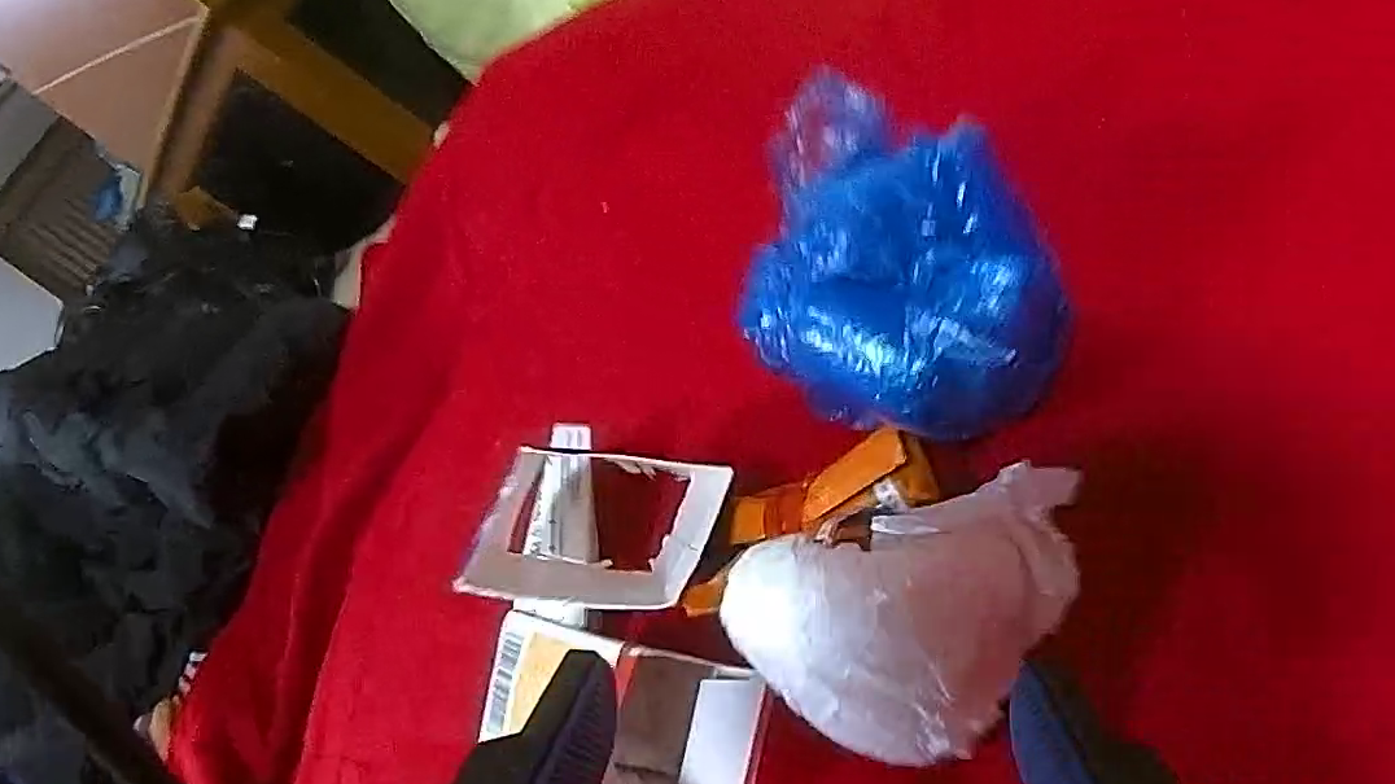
(1) Tell me how wide the white wad is. (Unit: cm) No need to be exact. Leave out the unit.
Solution: 6
(2) Which lies at the greater depth: the orange scrap or the white wad?
Solution: orange scrap
